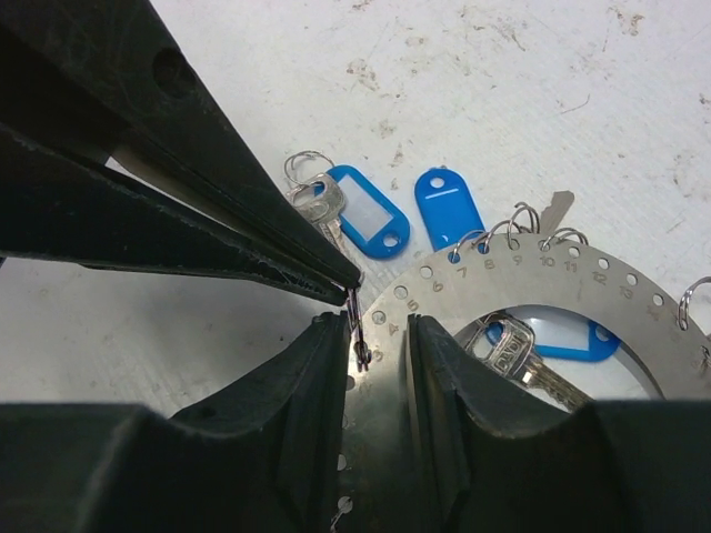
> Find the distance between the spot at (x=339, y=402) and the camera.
0.132 m.
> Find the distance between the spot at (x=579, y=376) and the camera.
0.163 m.
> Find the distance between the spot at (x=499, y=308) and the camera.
0.160 m.
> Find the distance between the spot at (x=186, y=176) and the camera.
0.100 m.
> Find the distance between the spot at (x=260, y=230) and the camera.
0.116 m.
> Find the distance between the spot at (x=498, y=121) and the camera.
0.211 m.
